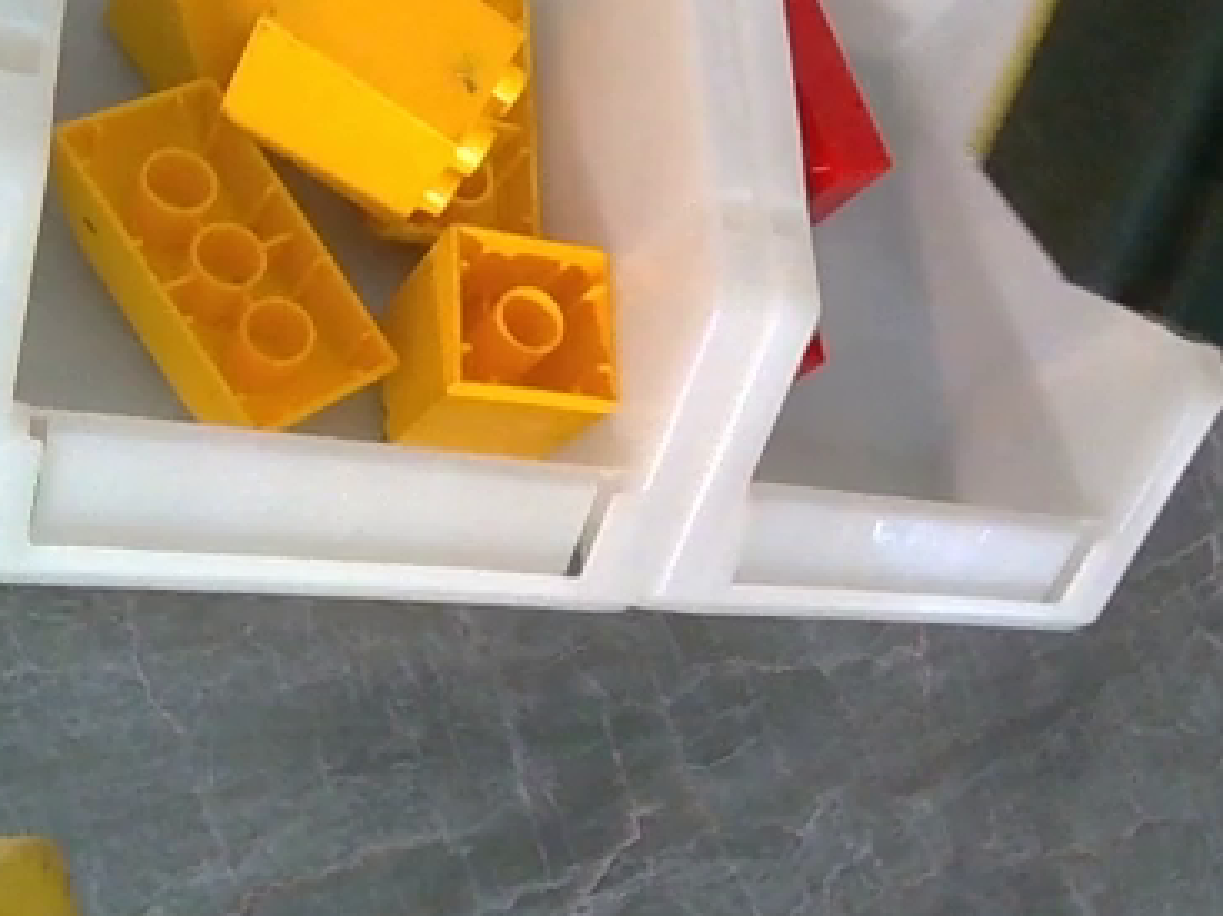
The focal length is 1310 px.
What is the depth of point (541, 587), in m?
0.234
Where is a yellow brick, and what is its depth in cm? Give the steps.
Pixel: (498, 328)
Opposite edges: (390, 337), (610, 346)
Span in the image = √((610 − 390)² + (346 − 337)²) = 220 px
Actual span ≈ 4.2 cm
Distance from the camera = focal length × actual span ÷ span in the image = 1310 × 4.2 ÷ 220 = 25.0 cm
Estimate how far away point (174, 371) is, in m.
0.232
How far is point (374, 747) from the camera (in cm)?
24.1
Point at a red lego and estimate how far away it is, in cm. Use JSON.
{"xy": [848, 148], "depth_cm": 31.0}
